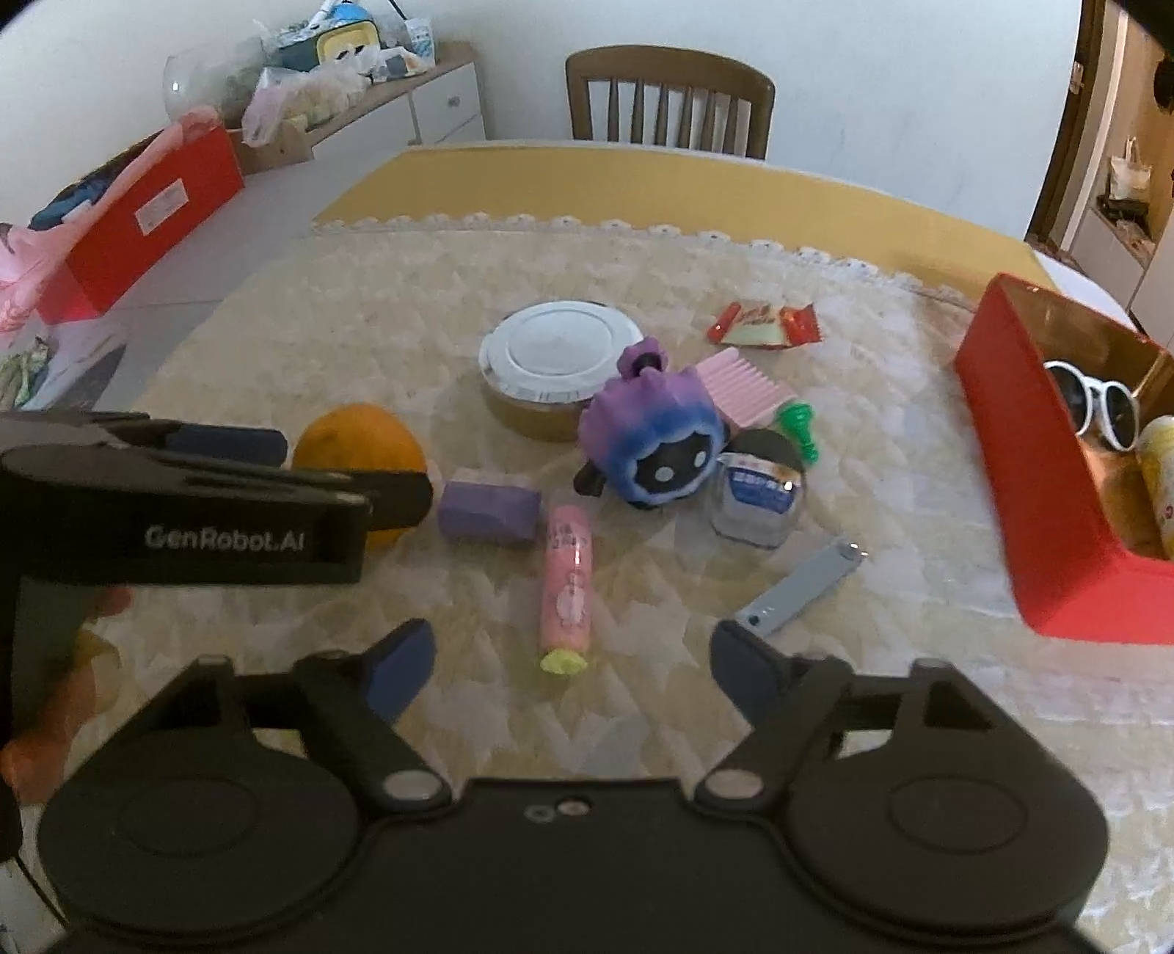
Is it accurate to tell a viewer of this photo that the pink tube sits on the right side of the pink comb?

No.

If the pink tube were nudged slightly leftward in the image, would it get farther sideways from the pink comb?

Yes.

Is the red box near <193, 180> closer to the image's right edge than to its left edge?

No.

